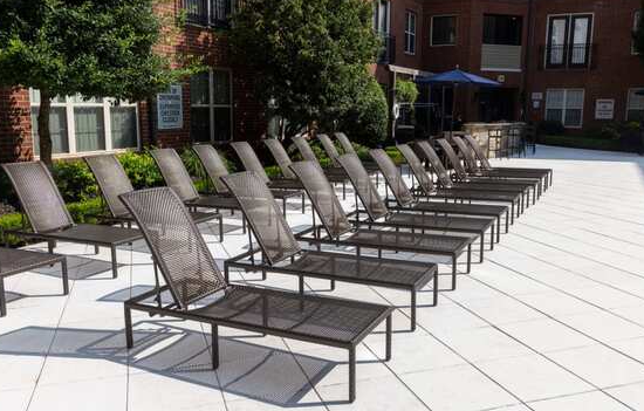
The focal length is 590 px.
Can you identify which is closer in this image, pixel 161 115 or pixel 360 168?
pixel 360 168

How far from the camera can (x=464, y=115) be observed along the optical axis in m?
27.9

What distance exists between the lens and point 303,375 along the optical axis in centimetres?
383

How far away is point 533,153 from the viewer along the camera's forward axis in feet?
70.4

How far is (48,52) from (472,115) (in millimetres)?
23831

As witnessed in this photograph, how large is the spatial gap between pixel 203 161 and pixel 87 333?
4.68 m

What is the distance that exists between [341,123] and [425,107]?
12444 mm

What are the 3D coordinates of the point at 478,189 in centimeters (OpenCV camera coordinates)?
(243, -26, 922)

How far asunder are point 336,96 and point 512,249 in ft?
20.0

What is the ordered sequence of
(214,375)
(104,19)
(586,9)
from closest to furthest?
(214,375)
(104,19)
(586,9)

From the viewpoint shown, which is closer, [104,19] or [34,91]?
[104,19]

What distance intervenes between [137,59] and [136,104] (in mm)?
3457

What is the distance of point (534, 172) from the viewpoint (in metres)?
11.5

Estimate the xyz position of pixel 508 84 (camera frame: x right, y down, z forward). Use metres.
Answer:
(9.05, -5.85, 28.67)

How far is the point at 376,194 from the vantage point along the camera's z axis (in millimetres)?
7312

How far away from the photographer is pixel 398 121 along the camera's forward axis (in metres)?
23.6

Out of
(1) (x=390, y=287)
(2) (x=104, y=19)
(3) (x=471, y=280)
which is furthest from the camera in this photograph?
(2) (x=104, y=19)

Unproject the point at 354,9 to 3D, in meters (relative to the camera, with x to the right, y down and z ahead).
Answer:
(0.69, -4.21, 12.64)

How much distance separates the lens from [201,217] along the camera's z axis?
7094 millimetres

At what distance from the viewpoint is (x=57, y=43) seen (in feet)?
22.5

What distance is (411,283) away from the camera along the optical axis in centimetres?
448

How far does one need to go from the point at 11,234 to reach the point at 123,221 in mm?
1187

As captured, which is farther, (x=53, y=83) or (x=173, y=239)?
(x=53, y=83)
